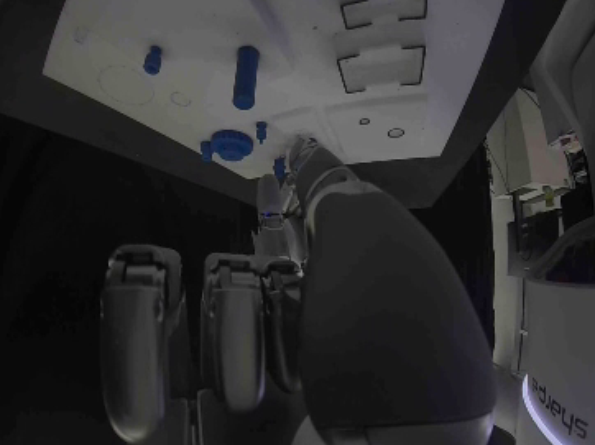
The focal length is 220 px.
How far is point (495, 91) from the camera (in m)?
0.17
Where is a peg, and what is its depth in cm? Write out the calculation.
Position in the image: (245, 76)
Endpoints: (242, 109), (249, 47)
Apparent span = sqrt((249 - 242)^2 + (109 - 47)^2) = 62 px
True span ≈ 4.1 cm
Distance = focal length * true span / apparent span = 220 * 4.1 / 62 = 14.5 cm
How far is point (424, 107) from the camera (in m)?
0.22
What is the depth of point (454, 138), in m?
0.29
